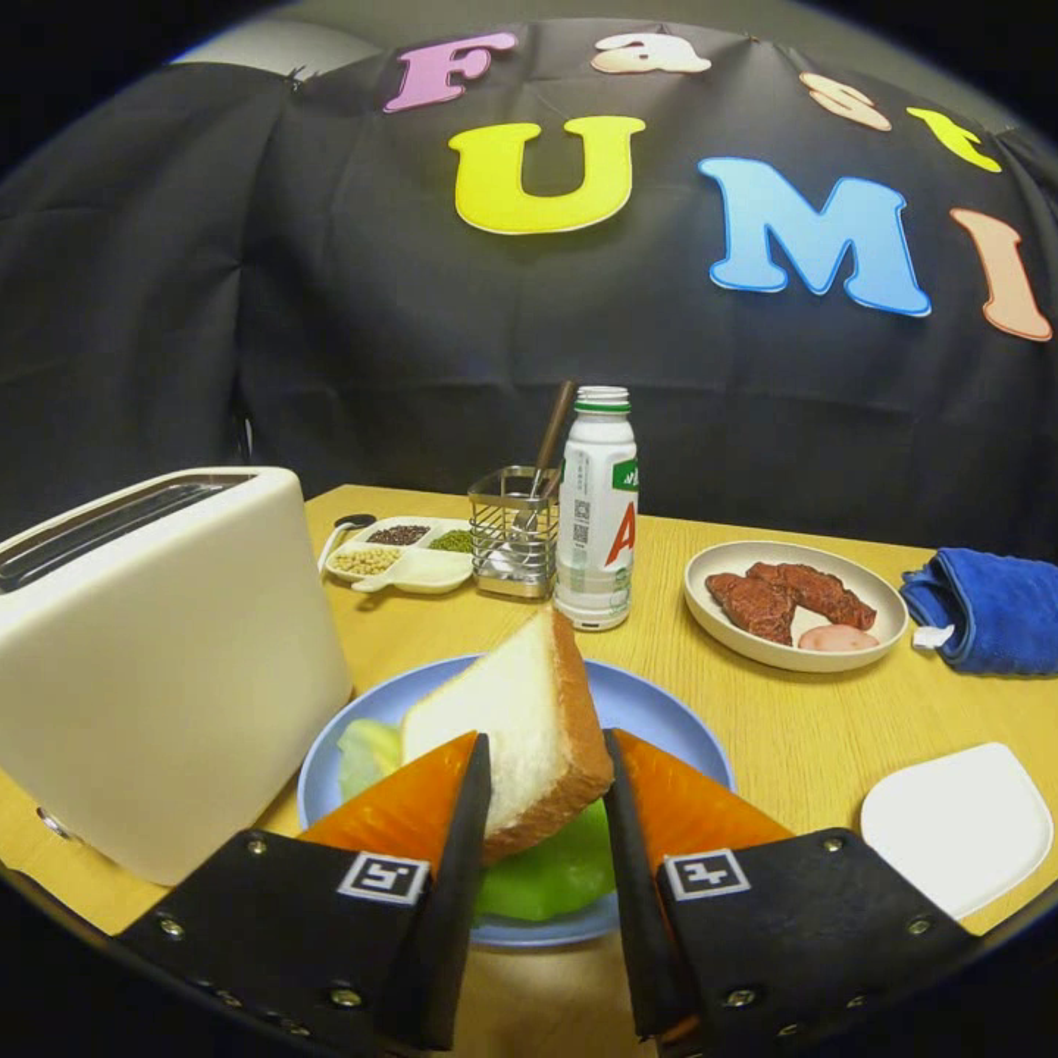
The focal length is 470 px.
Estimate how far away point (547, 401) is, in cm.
63.8
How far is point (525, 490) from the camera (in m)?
0.489
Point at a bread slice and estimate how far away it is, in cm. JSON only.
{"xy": [567, 766], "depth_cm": 9.9}
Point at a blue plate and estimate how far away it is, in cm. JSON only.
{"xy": [638, 707], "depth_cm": 23.9}
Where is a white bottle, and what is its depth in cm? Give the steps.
Location: (600, 482)
Opposite edges: (559, 506), (637, 510)
Apparent size = sqrt((637 - 559)^2 + (510 - 506)^2) = 78 px
True size: about 5.5 cm
Depth = focal length * true size / apparent size = 470 * 5.5 / 78 = 33.1 cm
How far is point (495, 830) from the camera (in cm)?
9.8
